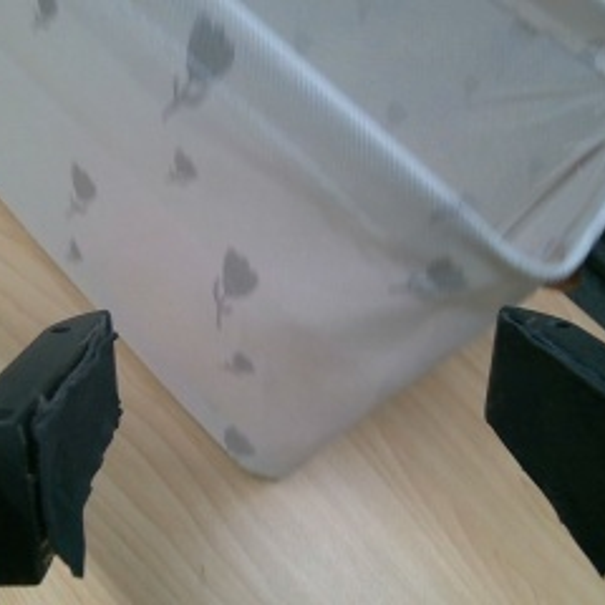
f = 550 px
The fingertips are 18.6 centimetres off the work surface.
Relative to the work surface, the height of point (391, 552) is 0.0 centimetres.
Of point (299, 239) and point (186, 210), point (299, 239) is higher.
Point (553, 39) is 15.6 centimetres above the work surface.
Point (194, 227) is 11.9 centimetres above the work surface.
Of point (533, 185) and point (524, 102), point (533, 185) is lower.
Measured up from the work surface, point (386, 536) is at 0.0 centimetres.
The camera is 27.4 centimetres above the work surface.
